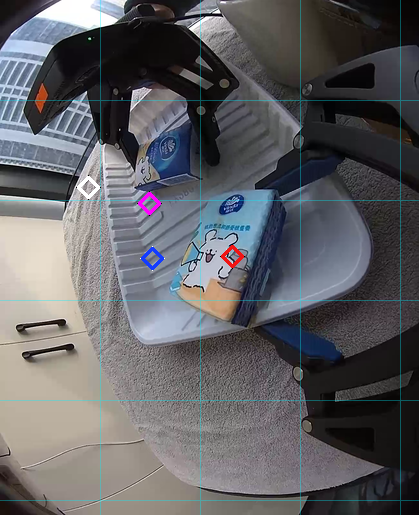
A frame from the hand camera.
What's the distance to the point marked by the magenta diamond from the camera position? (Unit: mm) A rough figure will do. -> 204 millimeters
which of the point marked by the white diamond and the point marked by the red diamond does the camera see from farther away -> The point marked by the white diamond
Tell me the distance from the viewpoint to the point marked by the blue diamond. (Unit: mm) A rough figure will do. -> 199 millimeters
